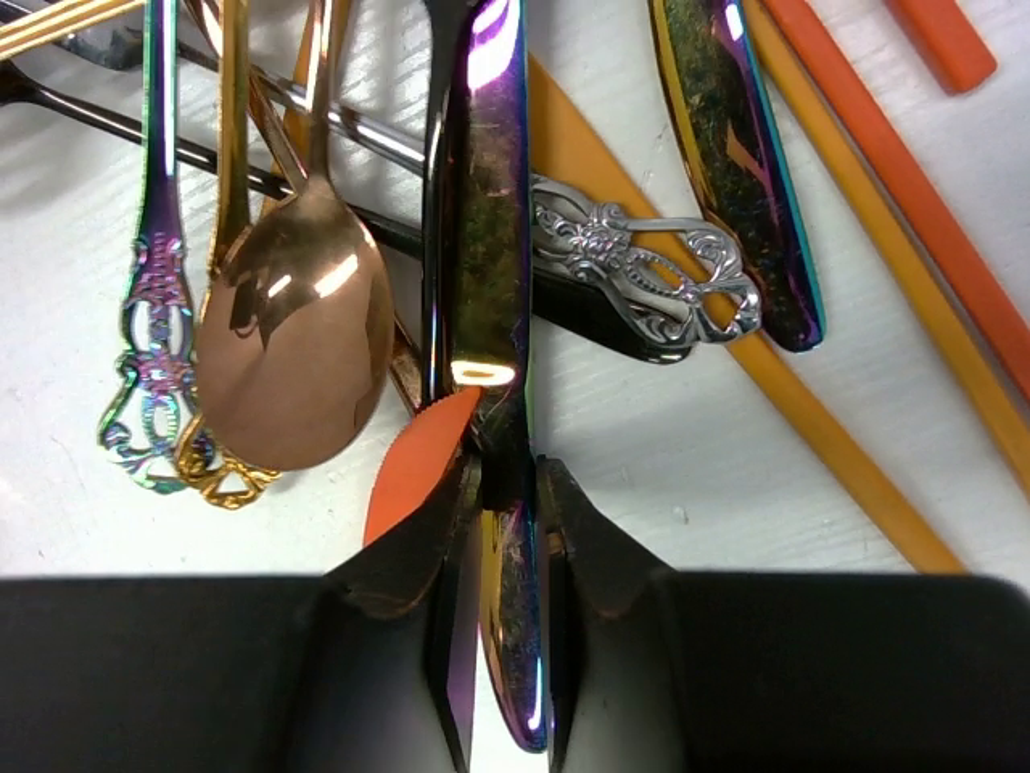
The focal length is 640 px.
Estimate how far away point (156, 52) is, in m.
0.123
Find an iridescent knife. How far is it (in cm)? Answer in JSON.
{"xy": [713, 84], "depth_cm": 11.3}
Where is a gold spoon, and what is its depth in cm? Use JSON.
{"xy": [295, 338], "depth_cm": 12.5}
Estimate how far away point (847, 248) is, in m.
0.123
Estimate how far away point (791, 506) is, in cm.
14.2
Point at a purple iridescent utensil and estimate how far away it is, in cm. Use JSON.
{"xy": [155, 366], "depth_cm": 13.3}
